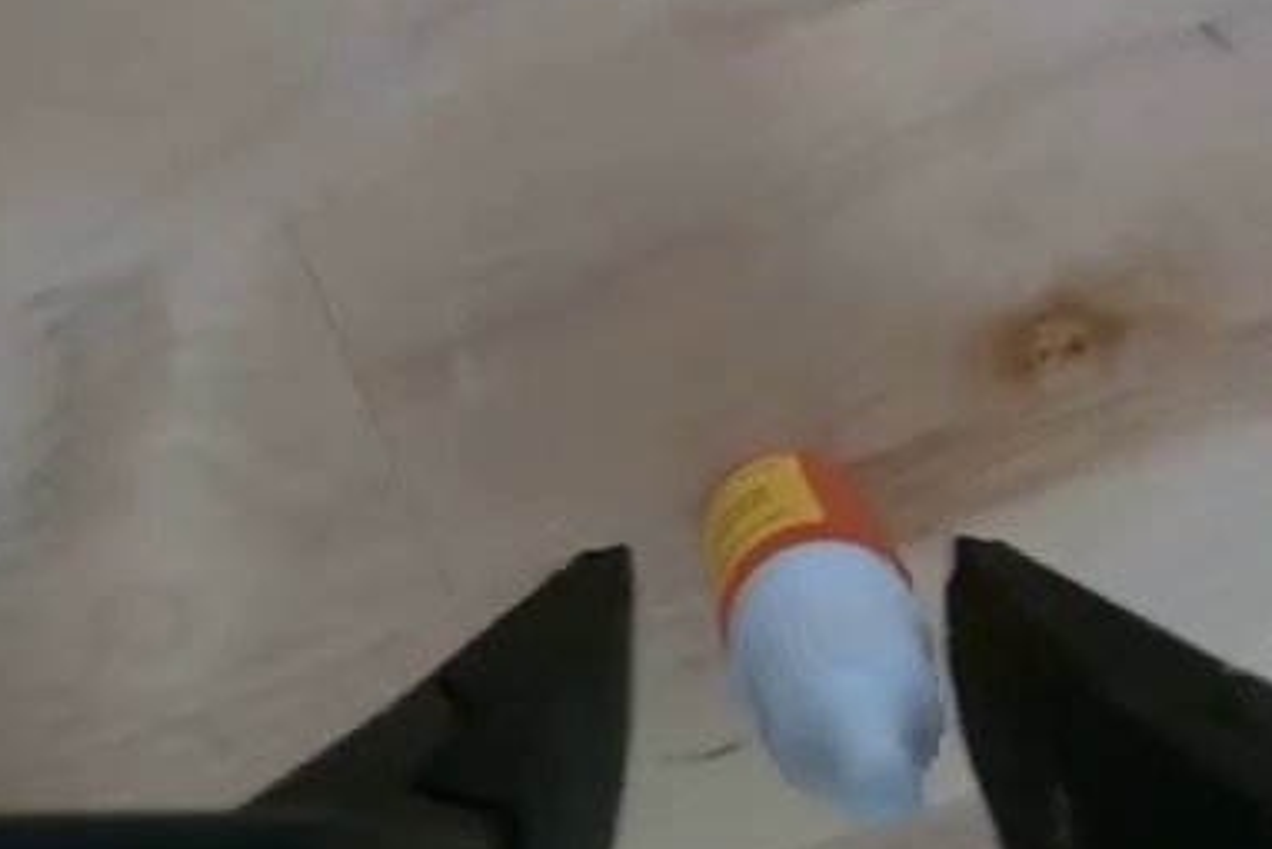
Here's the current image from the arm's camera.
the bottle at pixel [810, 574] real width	2 cm
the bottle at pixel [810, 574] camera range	10 cm
